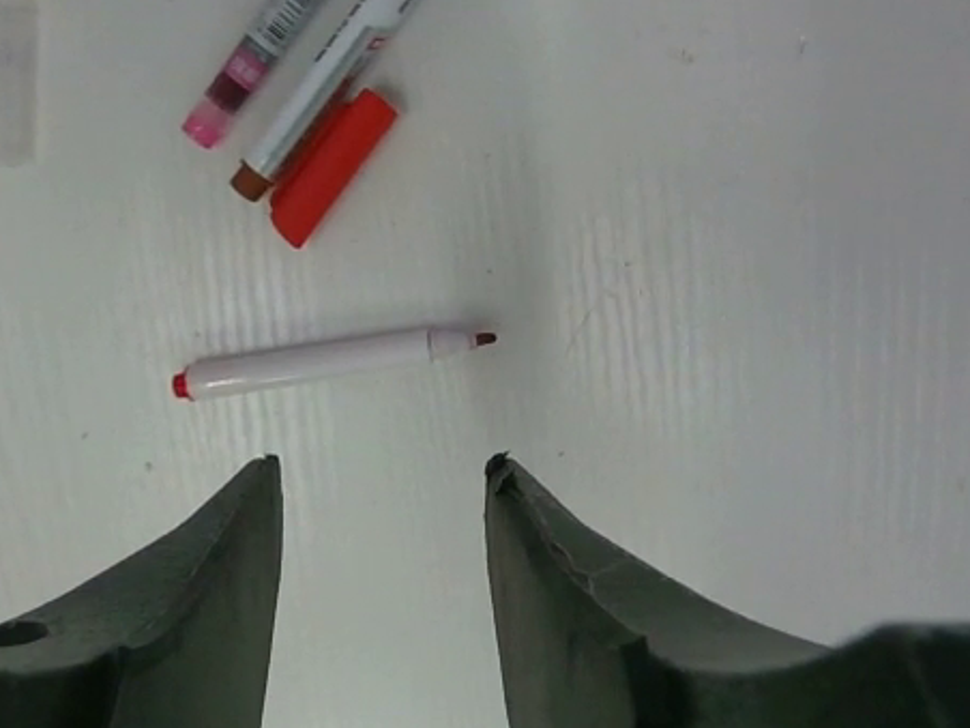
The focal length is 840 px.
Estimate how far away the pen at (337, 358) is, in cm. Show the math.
Actual span ≈ 8.8 cm
Edges: (171, 384), (494, 335)
Span in the image = √((494 - 171)² + (384 - 335)²) = 327 px
Distance from the camera = focal length · actual span / span in the image = 840 · 8.8 / 327 = 22.6 cm
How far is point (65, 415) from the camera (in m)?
0.242
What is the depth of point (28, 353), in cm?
23.9
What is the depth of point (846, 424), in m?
0.215
